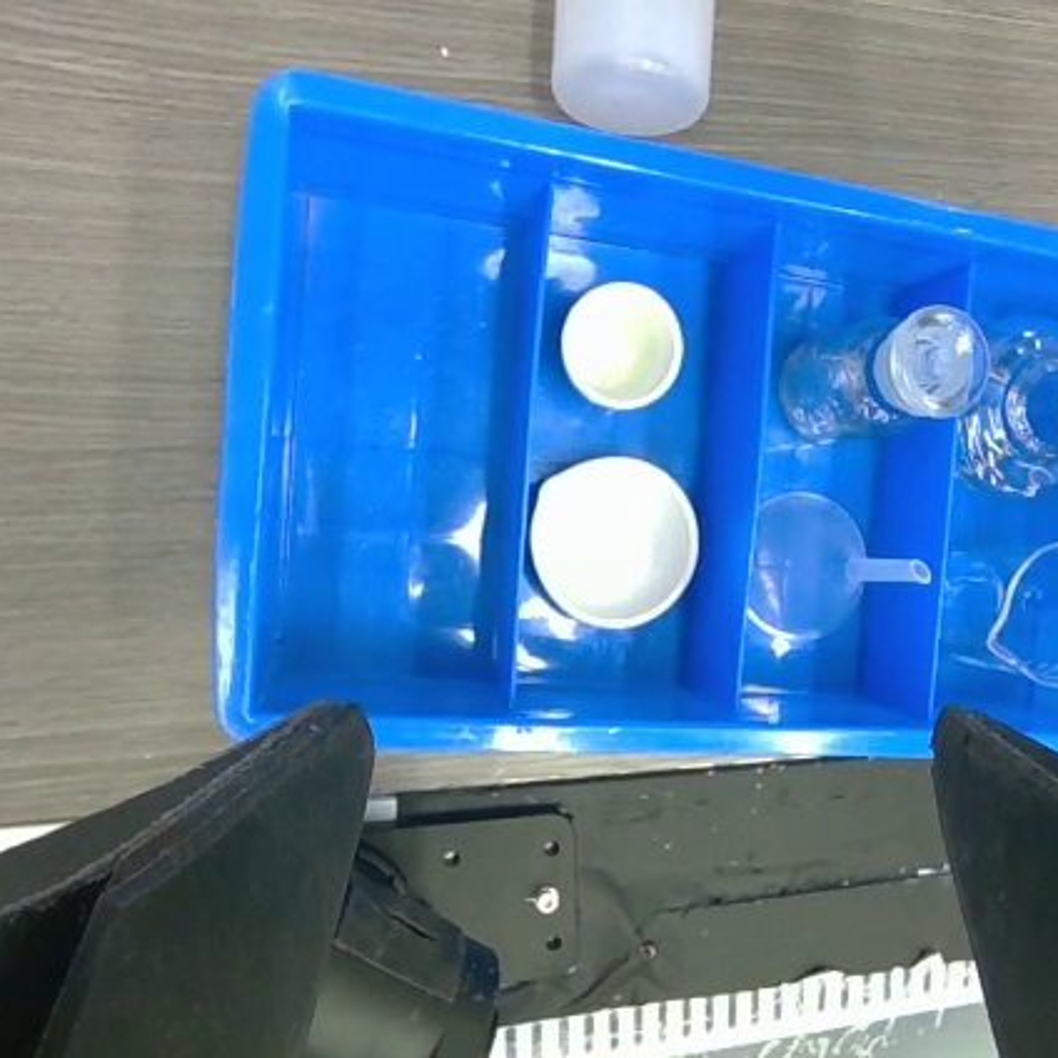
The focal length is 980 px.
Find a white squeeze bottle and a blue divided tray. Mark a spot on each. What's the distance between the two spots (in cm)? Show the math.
White squeeze bottle: at (632, 61), depth ≈ 33.7 cm
Blue divided tray: at (422, 238), depth ≈ 37.0 cm
Gap across the image ≈ 9.5 cm
Depth gap = 37.0 - 33.7 = 3.3 cm
Total distance = √(gap across the image² + depth gap²) = √(9.5² + 3.3²) = 10.1 cm
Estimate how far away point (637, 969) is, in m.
0.420
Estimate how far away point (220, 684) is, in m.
0.288
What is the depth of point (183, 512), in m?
0.357
